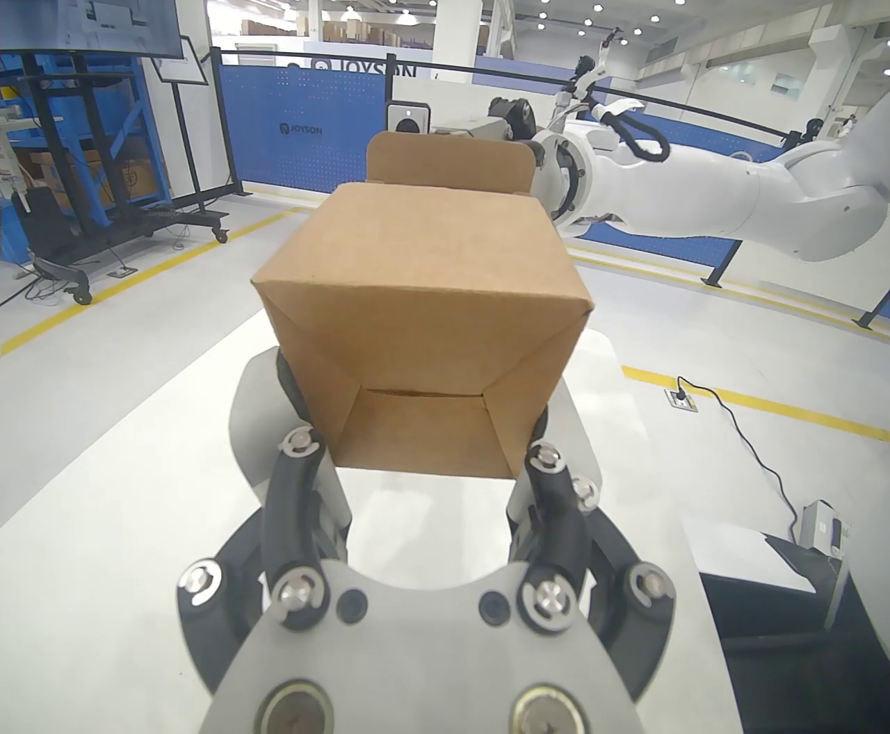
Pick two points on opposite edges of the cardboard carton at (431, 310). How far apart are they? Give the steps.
True span ≈ 8.4 cm
Endpoints: (291, 367), (568, 256)
Span in the image = √((568 − 291)² + (367 − 256)²) = 298 px
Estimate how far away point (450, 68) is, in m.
2.251
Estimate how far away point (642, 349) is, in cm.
182.0
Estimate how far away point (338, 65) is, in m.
2.598
